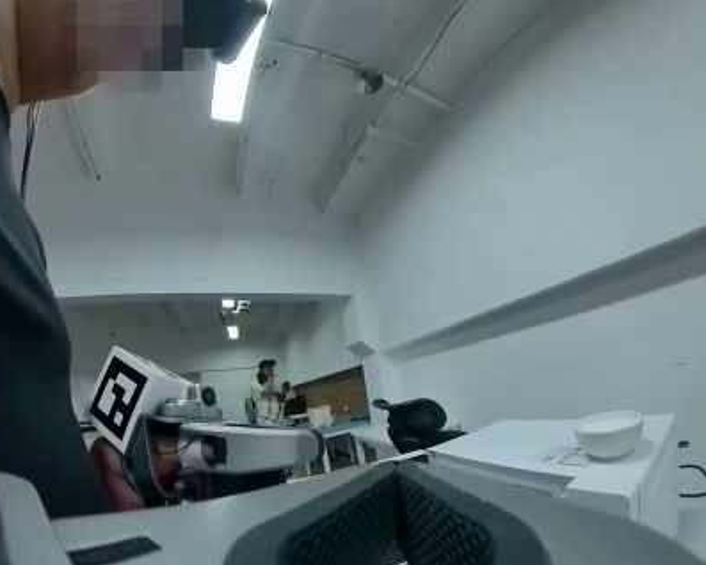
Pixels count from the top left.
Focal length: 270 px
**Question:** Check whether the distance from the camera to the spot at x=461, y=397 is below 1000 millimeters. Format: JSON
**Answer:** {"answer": false}

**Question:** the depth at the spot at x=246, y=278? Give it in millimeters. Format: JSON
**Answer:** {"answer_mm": 2632}

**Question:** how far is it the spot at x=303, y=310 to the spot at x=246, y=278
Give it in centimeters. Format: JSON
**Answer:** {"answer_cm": 258.9}

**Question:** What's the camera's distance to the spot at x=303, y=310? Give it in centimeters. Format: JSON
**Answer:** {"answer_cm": 515.6}

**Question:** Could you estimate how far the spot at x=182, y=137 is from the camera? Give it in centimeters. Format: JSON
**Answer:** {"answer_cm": 228.8}

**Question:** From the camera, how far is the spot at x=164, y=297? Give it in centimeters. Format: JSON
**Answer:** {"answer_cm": 236.6}

